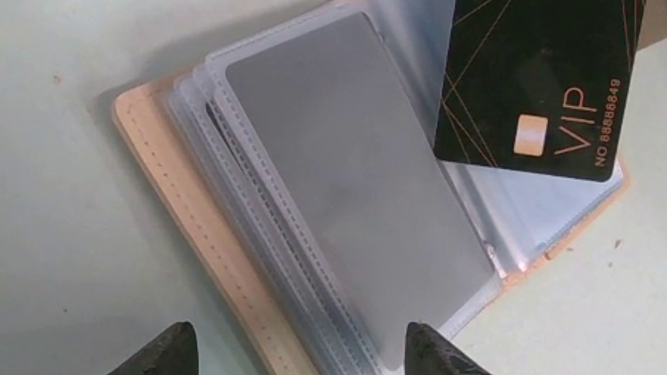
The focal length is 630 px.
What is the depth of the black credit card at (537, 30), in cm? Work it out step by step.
True size ~ 5.0 cm
Edges: (453, 18), (635, 46)
Size in pixels = sqrt((635 - 453)**2 + (46 - 18)**2) = 184 px
Depth = focal length * true size / size in pixels = 630 * 5.0 / 184 = 17.1 cm
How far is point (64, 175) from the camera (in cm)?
14.9
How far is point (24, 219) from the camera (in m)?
0.144
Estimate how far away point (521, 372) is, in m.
0.206
